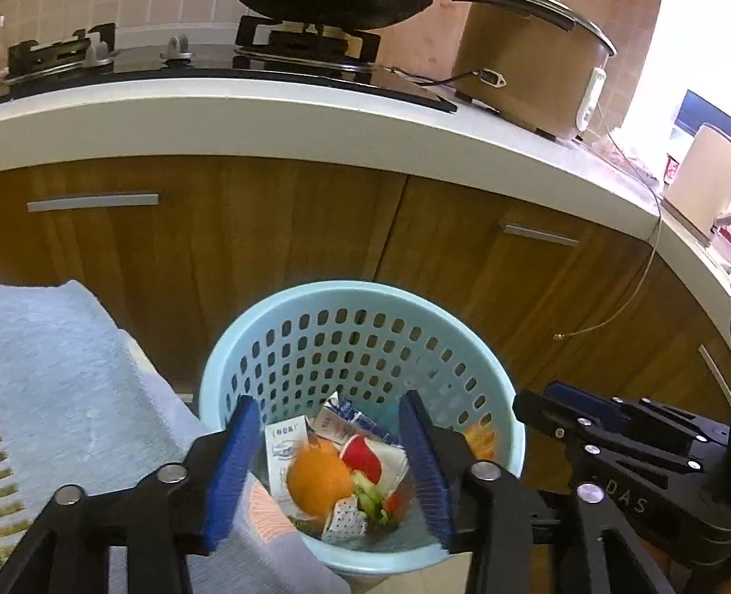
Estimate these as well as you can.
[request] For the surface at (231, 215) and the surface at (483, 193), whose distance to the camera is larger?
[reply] The surface at (483, 193)
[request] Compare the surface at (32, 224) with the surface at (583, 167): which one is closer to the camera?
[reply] The surface at (32, 224)
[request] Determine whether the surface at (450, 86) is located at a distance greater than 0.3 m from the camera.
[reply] Yep
